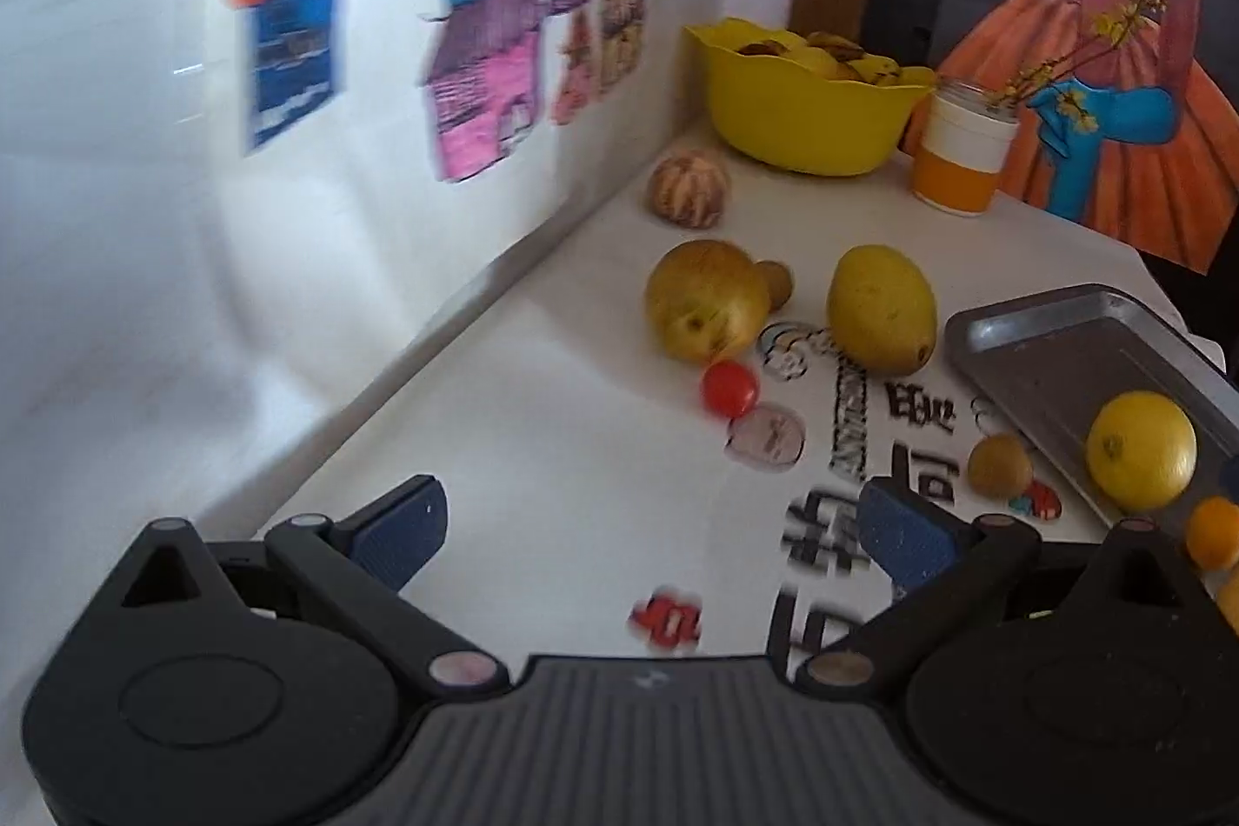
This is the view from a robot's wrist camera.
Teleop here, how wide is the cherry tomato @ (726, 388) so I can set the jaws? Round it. 2 cm.
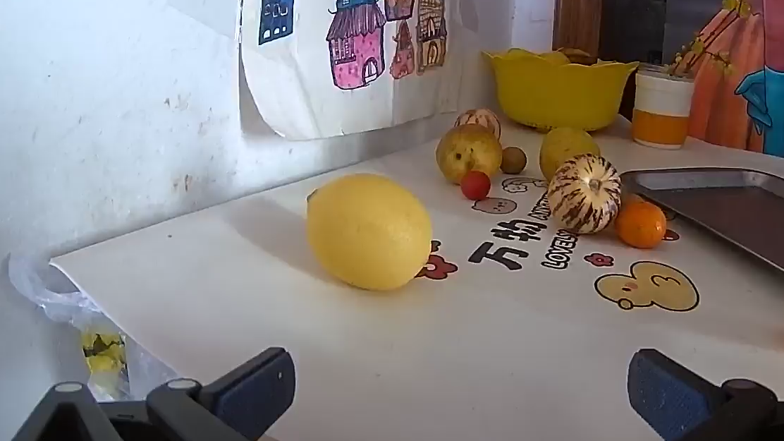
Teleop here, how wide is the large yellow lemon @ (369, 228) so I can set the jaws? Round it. 6 cm.
